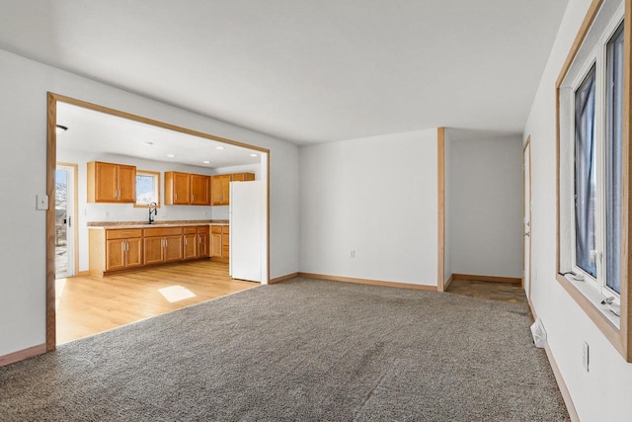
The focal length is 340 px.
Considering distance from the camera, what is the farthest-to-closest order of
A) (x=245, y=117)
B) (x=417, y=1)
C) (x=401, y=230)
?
(x=401, y=230) > (x=245, y=117) > (x=417, y=1)

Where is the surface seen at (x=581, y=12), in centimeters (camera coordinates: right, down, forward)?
(133, -100, 171)

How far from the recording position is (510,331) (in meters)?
3.22

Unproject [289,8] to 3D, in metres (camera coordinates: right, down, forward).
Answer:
(-0.16, -1.21, 2.03)

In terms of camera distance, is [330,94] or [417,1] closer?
[417,1]

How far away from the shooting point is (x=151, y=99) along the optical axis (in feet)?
11.9

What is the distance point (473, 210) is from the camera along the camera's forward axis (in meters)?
5.82

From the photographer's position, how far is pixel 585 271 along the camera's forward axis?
1.94m

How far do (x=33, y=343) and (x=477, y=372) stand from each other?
3395mm

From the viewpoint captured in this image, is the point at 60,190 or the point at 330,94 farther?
the point at 60,190

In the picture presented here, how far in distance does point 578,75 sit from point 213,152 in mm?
5721

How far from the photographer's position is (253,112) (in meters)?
4.11

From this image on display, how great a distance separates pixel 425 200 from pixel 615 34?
365cm

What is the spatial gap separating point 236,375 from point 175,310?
6.38 ft

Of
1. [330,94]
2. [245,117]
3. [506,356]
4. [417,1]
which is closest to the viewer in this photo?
[417,1]

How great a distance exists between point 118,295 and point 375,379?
13.3ft

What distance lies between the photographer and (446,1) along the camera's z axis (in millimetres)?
1965

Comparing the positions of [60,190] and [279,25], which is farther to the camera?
[60,190]

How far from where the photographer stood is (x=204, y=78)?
3072 mm

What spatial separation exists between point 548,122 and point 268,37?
2.28 m

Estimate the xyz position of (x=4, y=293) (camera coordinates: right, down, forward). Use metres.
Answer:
(-2.33, 0.61, 2.54)

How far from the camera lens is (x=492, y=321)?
3520 millimetres

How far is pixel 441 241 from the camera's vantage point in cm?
489
